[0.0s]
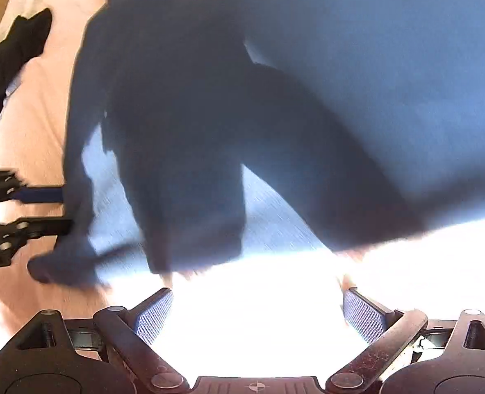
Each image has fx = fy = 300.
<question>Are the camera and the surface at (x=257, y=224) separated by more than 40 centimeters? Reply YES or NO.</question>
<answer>NO.</answer>
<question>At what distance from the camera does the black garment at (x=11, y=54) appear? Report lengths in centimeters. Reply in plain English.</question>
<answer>About 41.0 centimeters.</answer>
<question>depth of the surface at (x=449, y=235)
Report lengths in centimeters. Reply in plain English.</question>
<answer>Somewhere near 13.1 centimeters.</answer>
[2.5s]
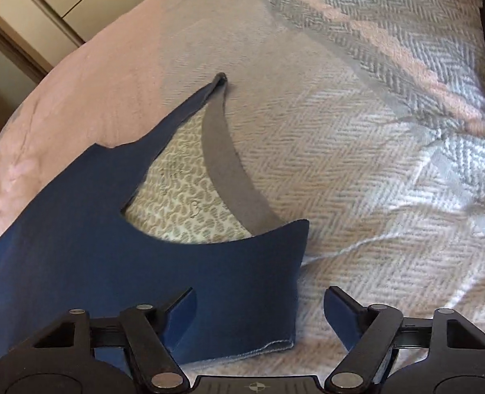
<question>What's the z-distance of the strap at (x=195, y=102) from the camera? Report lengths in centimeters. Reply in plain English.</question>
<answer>Roughly 35.9 centimeters.</answer>
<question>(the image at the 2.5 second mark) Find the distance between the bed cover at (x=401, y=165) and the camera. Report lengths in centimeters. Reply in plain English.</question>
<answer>Somewhere near 19.4 centimeters.</answer>
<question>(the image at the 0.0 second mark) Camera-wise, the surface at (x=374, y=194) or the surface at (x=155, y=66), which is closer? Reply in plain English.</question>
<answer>The surface at (x=374, y=194) is in front.</answer>
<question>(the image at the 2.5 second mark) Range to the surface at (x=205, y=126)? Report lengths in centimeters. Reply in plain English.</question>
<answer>I'd estimate 32.1 centimeters.</answer>
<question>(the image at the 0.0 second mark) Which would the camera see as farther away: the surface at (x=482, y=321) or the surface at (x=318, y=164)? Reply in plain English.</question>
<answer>The surface at (x=318, y=164) is further.</answer>
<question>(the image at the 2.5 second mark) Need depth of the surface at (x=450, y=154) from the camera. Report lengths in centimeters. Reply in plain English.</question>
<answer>That's 17.9 centimeters.</answer>
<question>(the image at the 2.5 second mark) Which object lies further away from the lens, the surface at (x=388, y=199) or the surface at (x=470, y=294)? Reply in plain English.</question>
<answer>The surface at (x=388, y=199) is the more distant one.</answer>
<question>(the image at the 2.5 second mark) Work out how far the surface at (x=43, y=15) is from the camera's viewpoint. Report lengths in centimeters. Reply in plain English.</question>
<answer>Maybe 150.7 centimeters.</answer>
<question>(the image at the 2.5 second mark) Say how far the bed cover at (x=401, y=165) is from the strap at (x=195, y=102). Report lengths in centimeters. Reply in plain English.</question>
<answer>The distance is about 25.0 centimeters.</answer>
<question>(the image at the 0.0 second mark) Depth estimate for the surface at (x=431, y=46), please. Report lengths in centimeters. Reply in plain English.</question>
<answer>Somewhere near 14.2 centimeters.</answer>
